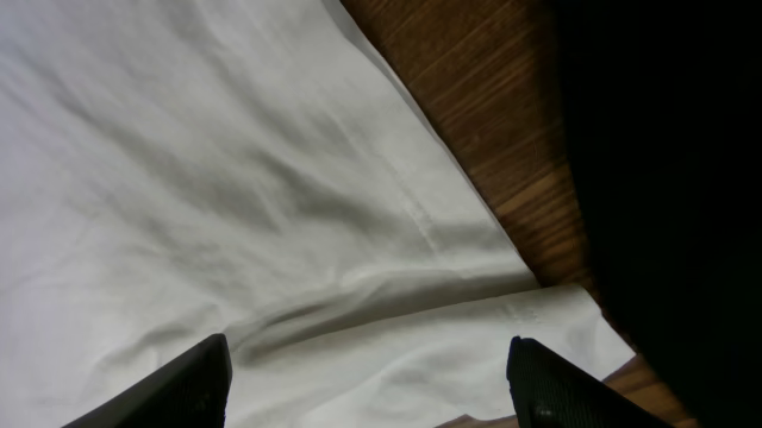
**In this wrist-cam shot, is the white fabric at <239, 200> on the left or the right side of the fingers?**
Left.

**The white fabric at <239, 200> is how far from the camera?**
17.1 centimetres.

